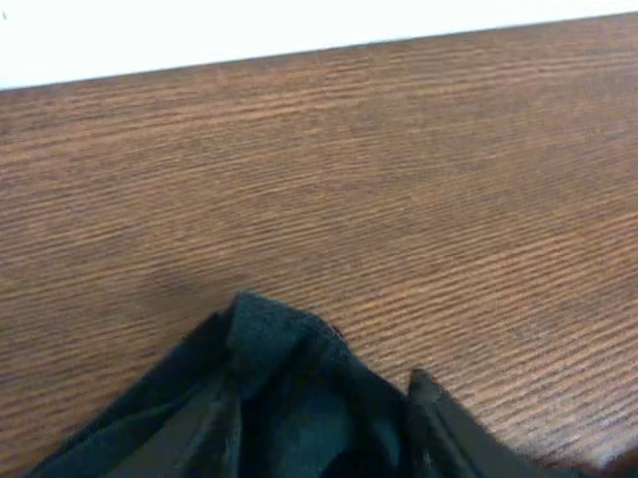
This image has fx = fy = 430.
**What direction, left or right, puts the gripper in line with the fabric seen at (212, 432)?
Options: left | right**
left

